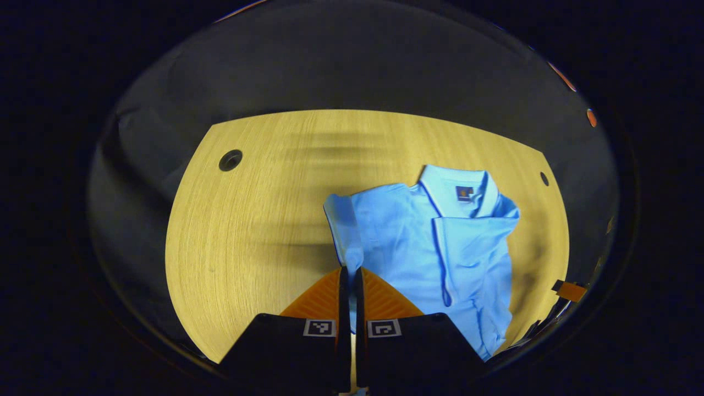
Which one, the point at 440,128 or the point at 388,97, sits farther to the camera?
the point at 440,128

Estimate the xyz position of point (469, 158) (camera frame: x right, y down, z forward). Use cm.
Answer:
(25.4, -10.9, 30.8)

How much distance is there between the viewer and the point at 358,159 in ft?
0.968

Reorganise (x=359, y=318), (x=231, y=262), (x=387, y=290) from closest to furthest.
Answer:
(x=359, y=318), (x=387, y=290), (x=231, y=262)

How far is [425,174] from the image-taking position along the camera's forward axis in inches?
10.97

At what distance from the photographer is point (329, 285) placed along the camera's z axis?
115mm

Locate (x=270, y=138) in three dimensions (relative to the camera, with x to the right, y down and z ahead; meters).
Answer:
(-0.172, -0.154, 0.319)

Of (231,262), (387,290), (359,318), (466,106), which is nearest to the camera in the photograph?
(359,318)

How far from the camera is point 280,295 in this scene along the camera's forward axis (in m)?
0.202

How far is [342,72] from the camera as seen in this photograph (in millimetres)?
224

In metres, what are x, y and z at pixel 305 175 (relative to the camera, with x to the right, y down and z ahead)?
(-0.078, -0.051, 0.282)

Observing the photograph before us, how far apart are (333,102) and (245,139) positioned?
0.214m

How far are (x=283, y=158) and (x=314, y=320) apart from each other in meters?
0.300

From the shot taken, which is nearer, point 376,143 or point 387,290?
point 387,290

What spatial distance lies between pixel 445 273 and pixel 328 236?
18.1 cm

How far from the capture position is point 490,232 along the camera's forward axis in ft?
0.753

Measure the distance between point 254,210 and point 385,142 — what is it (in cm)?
27.3

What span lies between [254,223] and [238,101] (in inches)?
11.86

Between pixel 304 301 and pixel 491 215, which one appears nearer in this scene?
pixel 304 301

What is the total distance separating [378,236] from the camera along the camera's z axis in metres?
0.236

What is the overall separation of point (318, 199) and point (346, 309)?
0.200 meters

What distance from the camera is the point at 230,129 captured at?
1.100 feet

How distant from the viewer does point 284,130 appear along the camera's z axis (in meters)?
0.326
